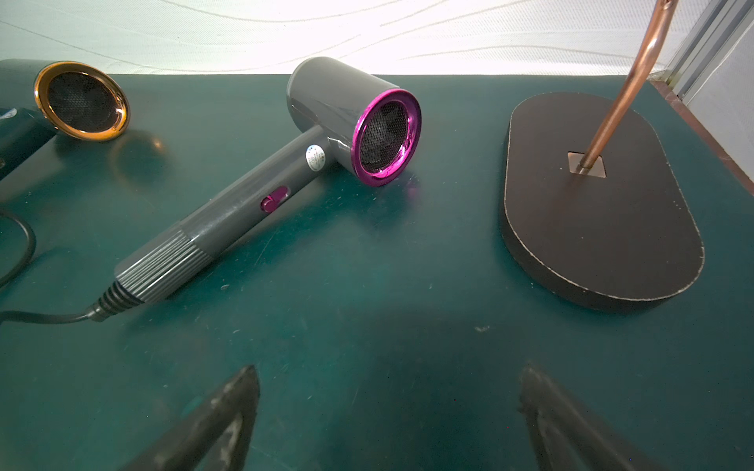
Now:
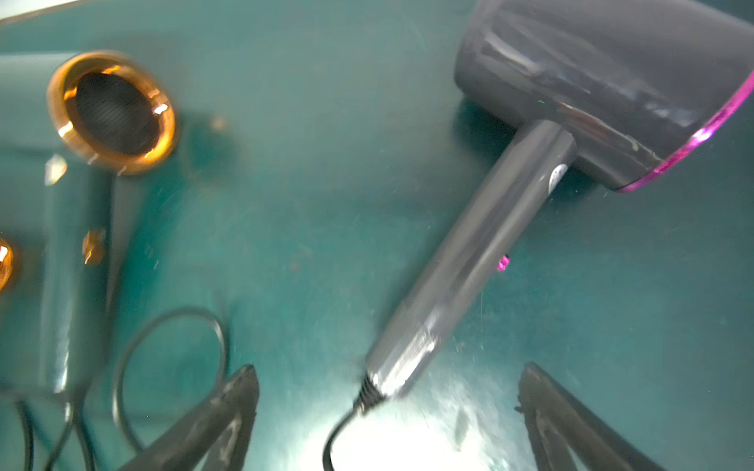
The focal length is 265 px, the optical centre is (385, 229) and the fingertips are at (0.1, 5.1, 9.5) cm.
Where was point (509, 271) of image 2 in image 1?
[292, 236]
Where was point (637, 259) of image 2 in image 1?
[382, 240]
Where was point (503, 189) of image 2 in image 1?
[281, 155]
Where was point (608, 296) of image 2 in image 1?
[354, 262]
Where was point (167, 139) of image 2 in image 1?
[109, 132]
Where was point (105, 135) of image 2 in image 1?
[64, 110]
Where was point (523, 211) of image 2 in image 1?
[289, 173]
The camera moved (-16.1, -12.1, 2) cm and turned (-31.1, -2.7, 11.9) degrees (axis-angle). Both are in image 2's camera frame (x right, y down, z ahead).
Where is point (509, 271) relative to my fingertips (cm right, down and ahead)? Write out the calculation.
Same point in image 1: (292, 236)
Lens distortion: small
Corrected for the turn = (292, 236) rotated by (31.1, 2.7, -11.9) degrees = (283, 103)
Parallax in x = 283 − 509 = -226 px
Pixels from centre = 283 − 385 = -102 px
Depth = (focal length × move right − pixels from centre × move ahead) / parallax = (265 × (-16.1) − (-102) × 2) / (-226) = (-4266.5 − (-204)) / (-226) = -4062.5 / (-226) = 18.0 cm
Right of the camera ≈ 8.4 cm
Down from the camera ≈ 2.6 cm
From the fingertips = (right, down, depth) − fingertips = (8.4, 2.6, 18.0) − (0.1, 5.1, 9.5) = (8.3, -2.5, 8.5) cm
Would closing now pinch that exact spot? no
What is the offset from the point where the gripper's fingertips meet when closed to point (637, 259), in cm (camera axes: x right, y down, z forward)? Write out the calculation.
Same point in image 1: (382, 240)
Lens distortion: small
Corrected for the turn = (382, 240) rotated by (31.1, 2.7, -11.9) degrees = (381, 84)
Parallax in x = 381 − 637 = -256 px
Pixels from centre = 381 − 385 = -4 px
Depth = (focal length × move right − pixels from centre × move ahead) / parallax = (265 × (-16.1) − (-4) × 2) / (-256) = (-4266.5 − (-8)) / (-256) = -4258.5 / (-256) = 16.6 cm
Right of the camera = (x − centre x) × depth / focal length = (637 − 385) × 16.6 / 265 = 15.8 cm
Down from the camera = (y − centre y) × depth / focal length = (259 − 229) × 16.6 / 265 = 1.9 cm
From the fingertips = (right, down, depth) − fingertips = (15.8, 1.9, 16.6) − (0.1, 5.1, 9.5) = (15.7, -3.2, 7.1) cm
Would closing now pinch that exact spot? no
